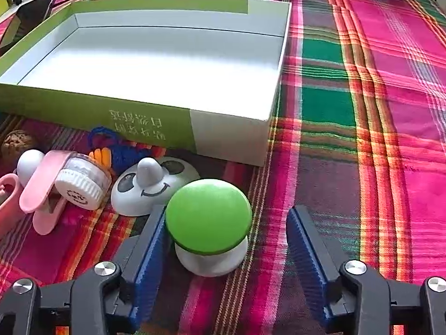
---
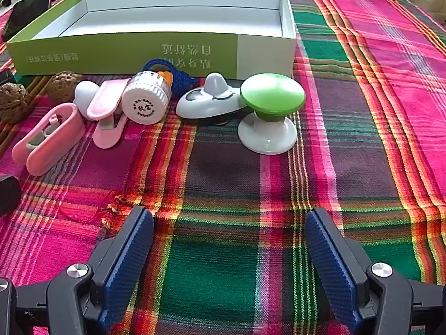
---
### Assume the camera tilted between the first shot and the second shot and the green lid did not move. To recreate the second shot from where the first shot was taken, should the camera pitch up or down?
Down.

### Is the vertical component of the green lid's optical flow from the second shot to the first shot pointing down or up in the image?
Down.

